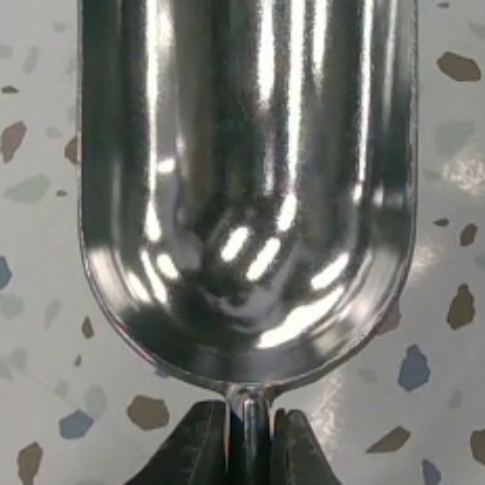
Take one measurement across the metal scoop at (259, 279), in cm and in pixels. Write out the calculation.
Real size ≈ 5.5 cm
Edge pixels: (88, 279), (402, 279)
Apparent size = 402 - 88 = 314 px
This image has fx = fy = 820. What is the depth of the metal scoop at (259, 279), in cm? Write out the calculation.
Depth = focal length · real size / apparent size = 820 · 5.5 / 314 = 14.4 cm
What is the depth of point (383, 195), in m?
0.142
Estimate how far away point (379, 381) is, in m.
0.334
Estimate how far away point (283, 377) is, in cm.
13.7
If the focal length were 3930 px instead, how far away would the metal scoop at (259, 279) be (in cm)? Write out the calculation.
Depth = focal length · real size / apparent size = 3930 · 5.5 / 314 = 68.8 cm
